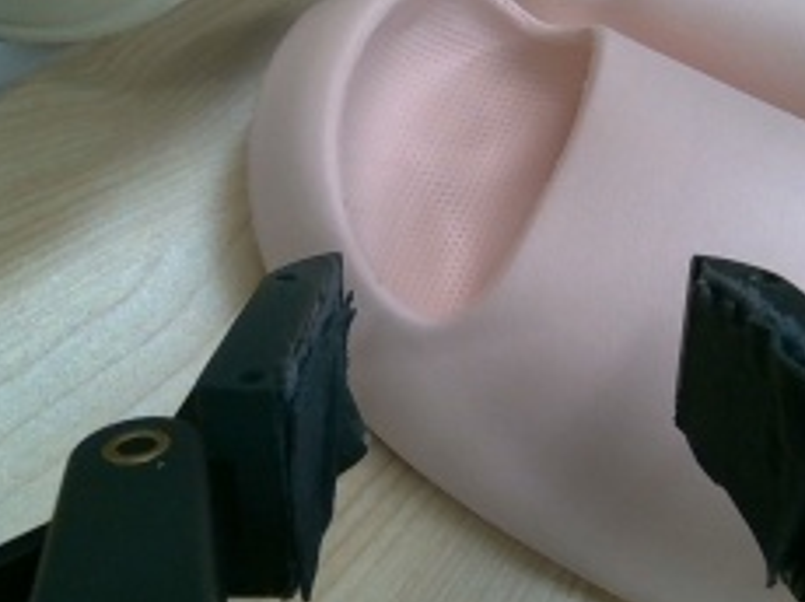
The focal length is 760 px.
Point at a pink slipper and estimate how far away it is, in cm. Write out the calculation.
Pixel: (495, 152)
Endpoints: (517, 536), (720, 87)
Size in pixels = √((720 − 517)² + (536 − 87)²) = 493 px
Real size ≈ 10.7 cm
Distance = focal length × real size ÷ size in pixels = 760 × 10.7 ÷ 493 = 16.5 cm
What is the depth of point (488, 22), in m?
0.18
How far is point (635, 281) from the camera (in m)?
0.14
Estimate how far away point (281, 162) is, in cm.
14.9
